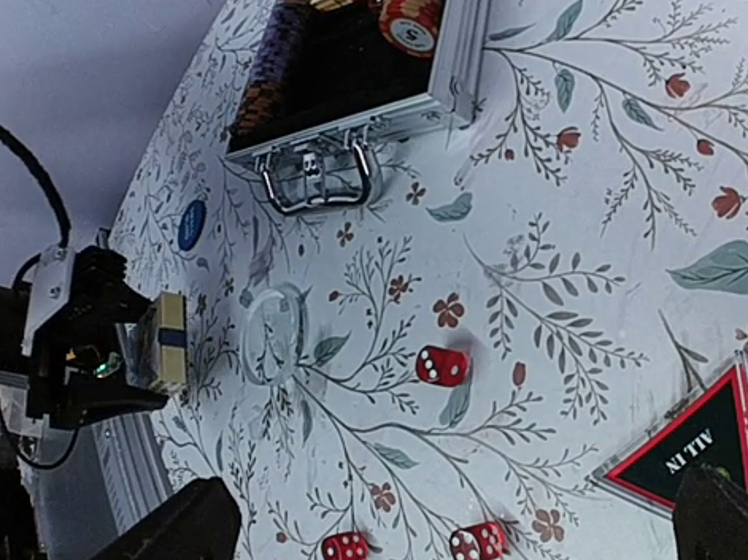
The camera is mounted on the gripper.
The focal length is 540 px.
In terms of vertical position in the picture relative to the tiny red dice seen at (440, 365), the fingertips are further down.
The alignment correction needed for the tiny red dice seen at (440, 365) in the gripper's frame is 3 mm to the left and 56 mm down.
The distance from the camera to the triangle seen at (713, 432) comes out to 155 mm.
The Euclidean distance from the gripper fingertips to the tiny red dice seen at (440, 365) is 128 mm.
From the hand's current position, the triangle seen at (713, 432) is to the right.
